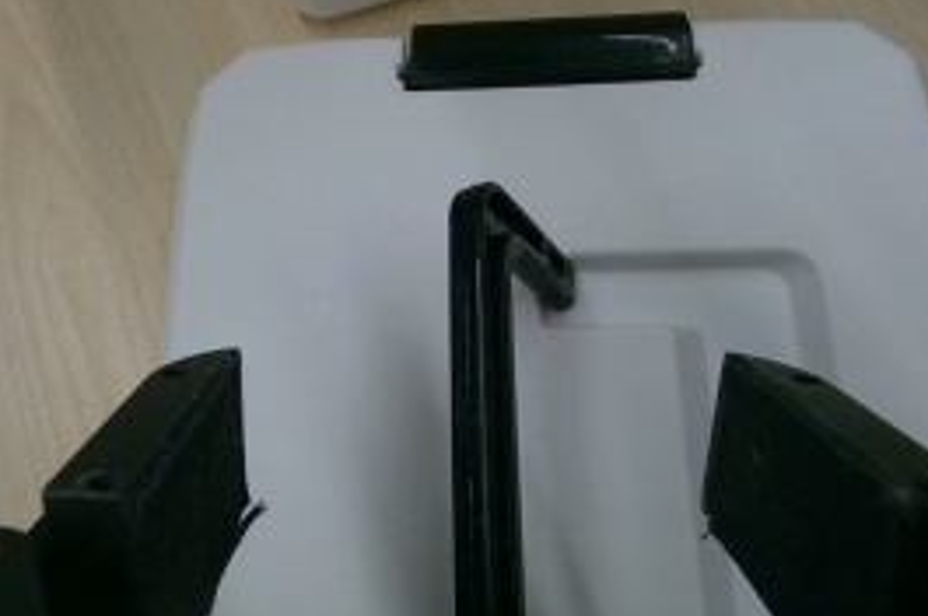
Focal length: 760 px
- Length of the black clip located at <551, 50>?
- 6.8 cm.
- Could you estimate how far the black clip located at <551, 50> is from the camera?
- 18.1 cm.
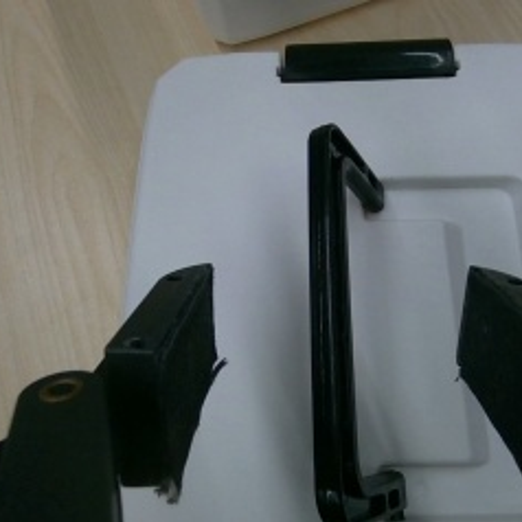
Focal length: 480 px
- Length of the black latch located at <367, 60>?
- 6.8 cm.
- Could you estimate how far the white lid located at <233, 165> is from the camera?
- 17.8 cm.
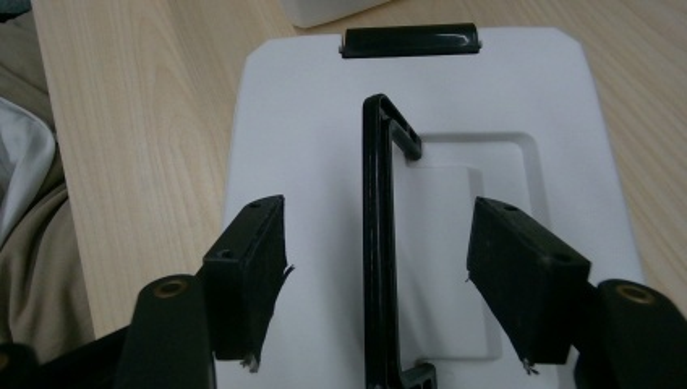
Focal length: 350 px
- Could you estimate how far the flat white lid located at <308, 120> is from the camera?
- 17.1 cm.
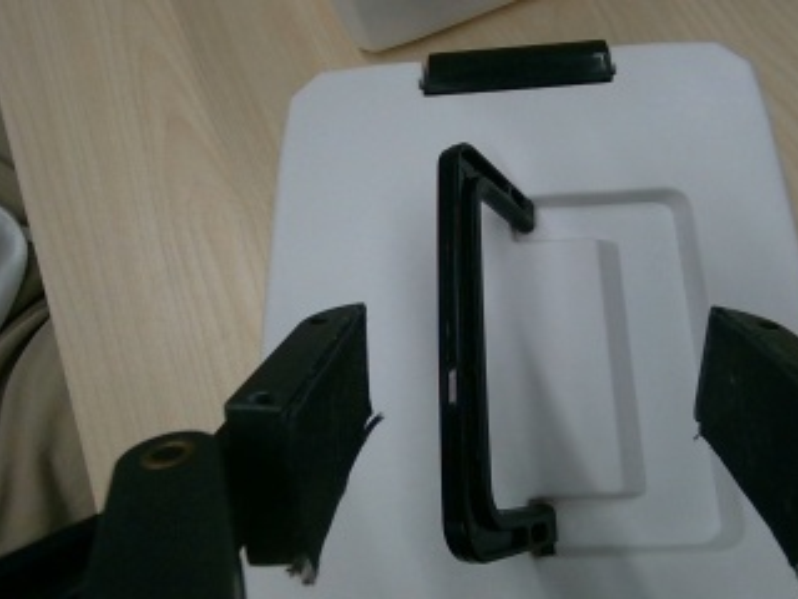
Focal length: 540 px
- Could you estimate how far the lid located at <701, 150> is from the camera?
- 18.4 cm.
